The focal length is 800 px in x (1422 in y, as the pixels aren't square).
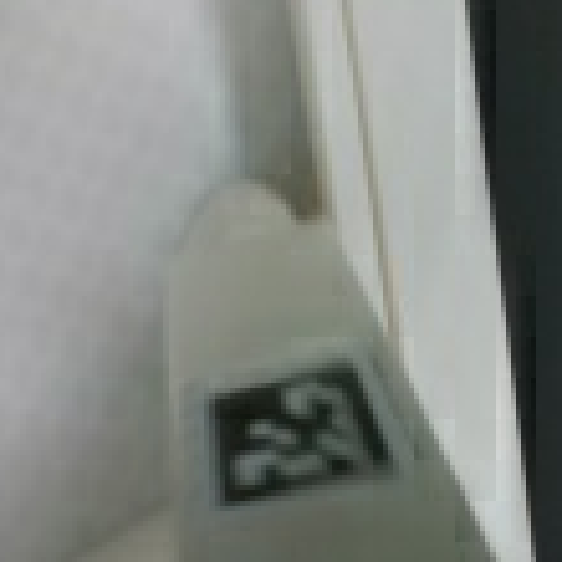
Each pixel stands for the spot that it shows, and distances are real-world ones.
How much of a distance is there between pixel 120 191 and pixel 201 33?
26 mm

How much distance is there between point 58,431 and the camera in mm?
178

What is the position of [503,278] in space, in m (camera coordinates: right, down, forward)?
(0.053, 0.000, 0.191)

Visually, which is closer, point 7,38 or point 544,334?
point 7,38

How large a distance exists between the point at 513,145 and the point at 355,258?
0.172 feet

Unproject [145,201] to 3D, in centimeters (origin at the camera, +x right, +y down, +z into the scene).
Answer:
(-2.9, -1.0, 17.5)

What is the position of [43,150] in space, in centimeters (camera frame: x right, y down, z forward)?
(-4.9, -1.5, 17.0)

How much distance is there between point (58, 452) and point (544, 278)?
0.115 m

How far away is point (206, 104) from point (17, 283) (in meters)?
0.045

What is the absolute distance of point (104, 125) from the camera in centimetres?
17.1

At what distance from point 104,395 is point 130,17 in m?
0.046

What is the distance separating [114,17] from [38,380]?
0.047m

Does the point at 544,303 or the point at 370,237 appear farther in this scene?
the point at 544,303

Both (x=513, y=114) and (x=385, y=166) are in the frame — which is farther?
(x=513, y=114)

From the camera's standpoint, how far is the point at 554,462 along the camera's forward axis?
0.654 ft

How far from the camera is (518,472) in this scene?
0.167 metres

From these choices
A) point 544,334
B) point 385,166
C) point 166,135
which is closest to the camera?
point 385,166

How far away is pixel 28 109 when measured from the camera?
16.9 cm

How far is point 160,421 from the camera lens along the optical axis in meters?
0.180

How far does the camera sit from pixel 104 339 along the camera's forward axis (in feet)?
0.580

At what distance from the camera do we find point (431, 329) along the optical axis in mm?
159

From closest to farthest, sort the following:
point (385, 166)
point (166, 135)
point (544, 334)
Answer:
point (385, 166)
point (166, 135)
point (544, 334)

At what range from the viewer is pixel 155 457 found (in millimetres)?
182
